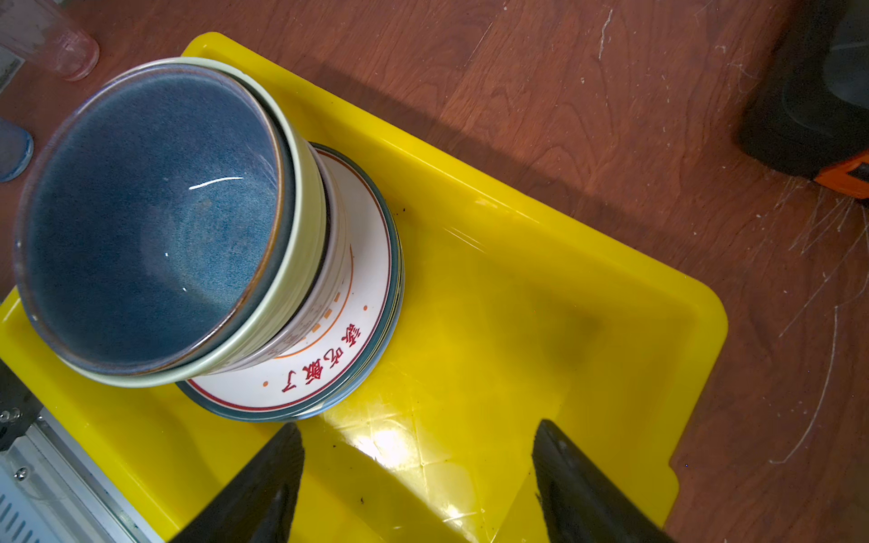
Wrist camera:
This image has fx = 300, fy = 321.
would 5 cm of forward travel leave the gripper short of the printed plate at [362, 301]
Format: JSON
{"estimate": true}
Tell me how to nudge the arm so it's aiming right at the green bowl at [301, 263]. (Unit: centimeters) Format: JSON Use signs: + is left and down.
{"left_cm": 5.3, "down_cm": -2.3}
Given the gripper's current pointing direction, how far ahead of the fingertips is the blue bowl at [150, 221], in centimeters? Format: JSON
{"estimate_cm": 12.4}
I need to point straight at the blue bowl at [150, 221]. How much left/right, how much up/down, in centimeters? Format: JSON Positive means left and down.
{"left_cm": 16.6, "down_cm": -2.4}
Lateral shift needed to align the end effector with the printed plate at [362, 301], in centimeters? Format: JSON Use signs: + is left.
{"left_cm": 3.8}
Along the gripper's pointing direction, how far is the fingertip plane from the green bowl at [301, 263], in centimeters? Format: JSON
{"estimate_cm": 6.8}
